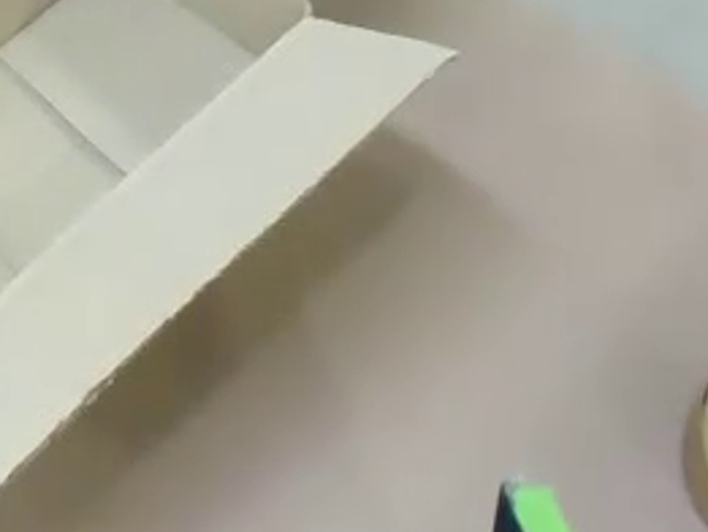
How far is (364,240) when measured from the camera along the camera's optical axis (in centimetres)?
56.6

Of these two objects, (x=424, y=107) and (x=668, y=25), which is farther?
(x=668, y=25)

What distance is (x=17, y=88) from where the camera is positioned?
693 mm

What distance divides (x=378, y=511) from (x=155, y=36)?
37.6 centimetres

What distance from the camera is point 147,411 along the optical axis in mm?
544

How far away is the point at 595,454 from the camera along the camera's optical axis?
481 mm

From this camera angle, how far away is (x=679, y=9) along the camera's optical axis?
159.7 centimetres

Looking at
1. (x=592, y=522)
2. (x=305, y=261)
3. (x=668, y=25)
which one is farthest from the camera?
(x=668, y=25)

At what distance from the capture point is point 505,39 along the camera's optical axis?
0.608 meters

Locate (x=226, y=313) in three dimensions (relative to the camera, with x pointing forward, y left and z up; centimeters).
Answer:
(56.2, 7.2, -2.7)

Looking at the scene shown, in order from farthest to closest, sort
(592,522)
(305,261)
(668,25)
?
(668,25) > (305,261) > (592,522)

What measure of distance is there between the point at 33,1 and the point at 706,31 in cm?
122.9

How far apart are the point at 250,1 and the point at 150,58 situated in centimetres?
12.2

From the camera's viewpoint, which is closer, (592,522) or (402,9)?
(592,522)

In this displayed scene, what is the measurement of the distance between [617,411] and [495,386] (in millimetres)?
65

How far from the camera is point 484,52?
60.8cm

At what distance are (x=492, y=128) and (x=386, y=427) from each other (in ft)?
0.621

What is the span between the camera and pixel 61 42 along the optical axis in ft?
2.266

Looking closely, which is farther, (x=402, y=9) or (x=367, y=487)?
(x=402, y=9)

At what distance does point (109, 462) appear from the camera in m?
0.534

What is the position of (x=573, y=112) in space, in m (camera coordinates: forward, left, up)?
(0.574, -0.132, 0.089)

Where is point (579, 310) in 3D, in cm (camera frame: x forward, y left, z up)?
(51.7, -12.1, -2.4)

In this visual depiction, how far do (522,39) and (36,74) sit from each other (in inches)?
13.58
